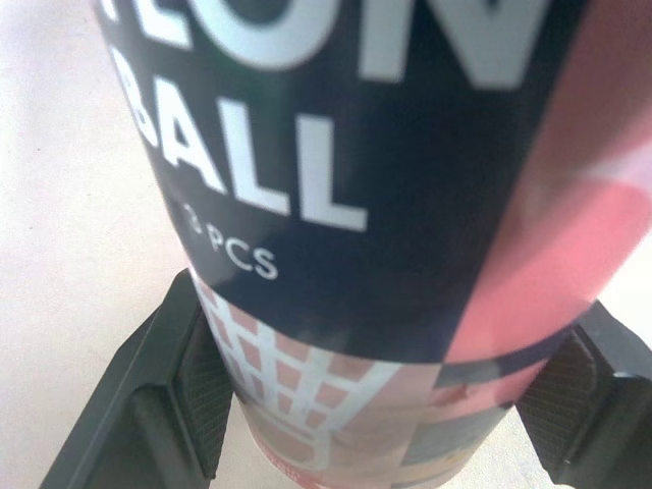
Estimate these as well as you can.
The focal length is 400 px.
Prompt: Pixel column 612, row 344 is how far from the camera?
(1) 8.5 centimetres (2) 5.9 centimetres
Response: 2

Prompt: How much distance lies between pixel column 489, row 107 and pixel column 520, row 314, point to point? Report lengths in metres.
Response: 0.032 metres

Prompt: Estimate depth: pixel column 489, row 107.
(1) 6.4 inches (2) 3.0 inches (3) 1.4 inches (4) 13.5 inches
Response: 3

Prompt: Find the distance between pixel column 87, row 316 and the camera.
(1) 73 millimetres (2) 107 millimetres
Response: 2

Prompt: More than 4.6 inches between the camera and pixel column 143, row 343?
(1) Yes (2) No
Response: 2

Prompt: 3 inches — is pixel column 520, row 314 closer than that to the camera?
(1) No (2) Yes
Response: 2

